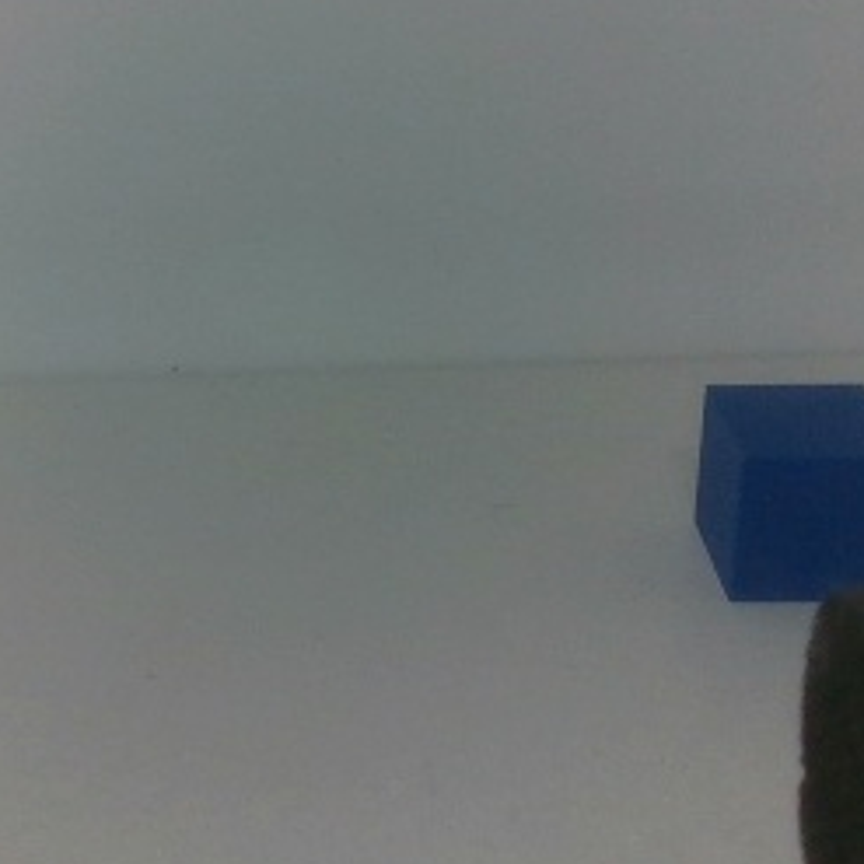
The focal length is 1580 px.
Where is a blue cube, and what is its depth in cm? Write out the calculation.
Location: (802, 456)
Opposite edges: (806, 386), (806, 599)
Span in the image = 599 - 386 = 213 px
Real span ≈ 6.6 cm
Depth = focal length * real span / span in the image = 1580 * 6.6 / 213 = 49.0 cm
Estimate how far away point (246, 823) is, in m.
0.402
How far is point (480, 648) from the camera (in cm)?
46.9
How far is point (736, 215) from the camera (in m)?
0.627
